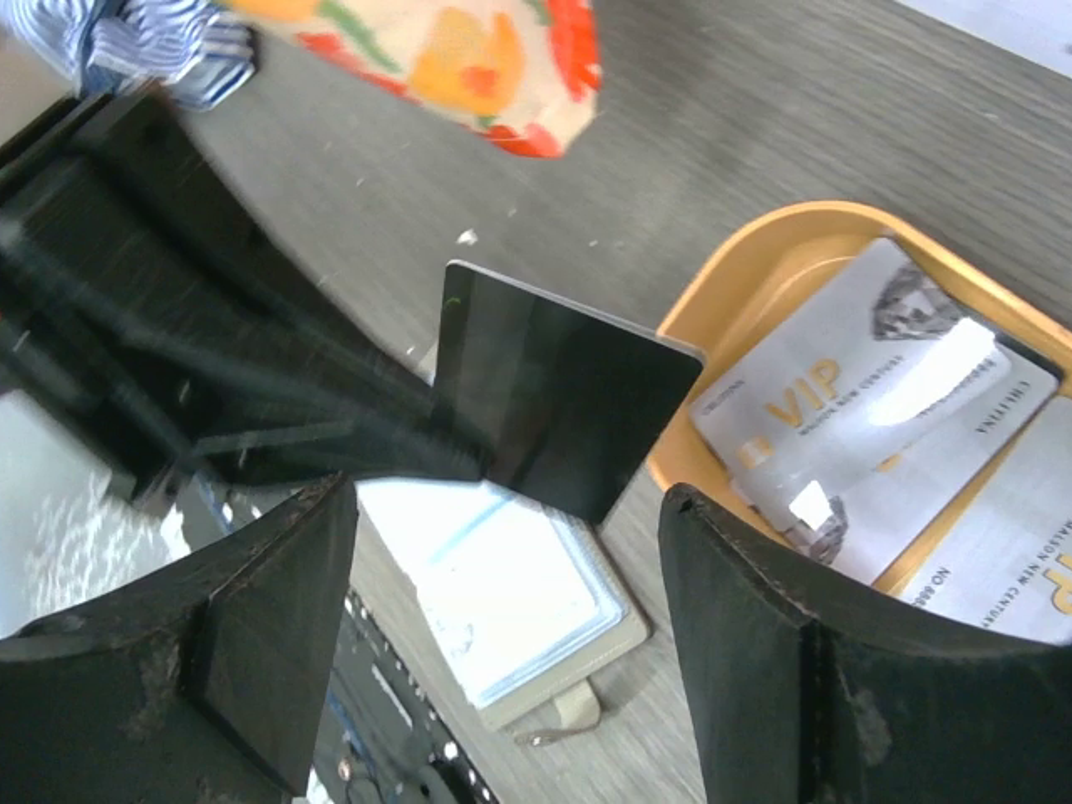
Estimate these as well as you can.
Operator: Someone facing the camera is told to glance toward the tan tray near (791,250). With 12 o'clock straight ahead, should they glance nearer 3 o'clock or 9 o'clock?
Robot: 9 o'clock
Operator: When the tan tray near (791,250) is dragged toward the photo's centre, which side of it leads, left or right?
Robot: left
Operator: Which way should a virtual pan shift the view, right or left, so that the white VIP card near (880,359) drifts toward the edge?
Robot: left
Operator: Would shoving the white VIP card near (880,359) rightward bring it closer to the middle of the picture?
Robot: no
